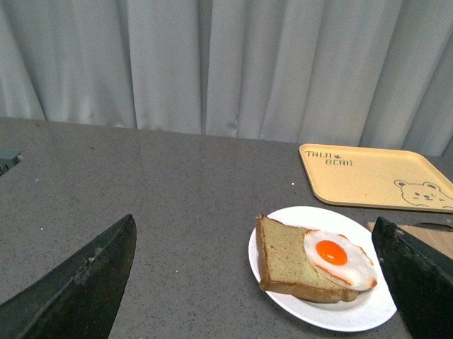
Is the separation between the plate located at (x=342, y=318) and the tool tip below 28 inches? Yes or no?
yes

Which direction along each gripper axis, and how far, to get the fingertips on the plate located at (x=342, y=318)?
right by 4.9 inches; down by 9.5 inches; forward by 4.7 inches

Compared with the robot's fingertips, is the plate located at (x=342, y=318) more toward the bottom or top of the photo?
bottom

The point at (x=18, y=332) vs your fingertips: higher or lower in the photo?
lower

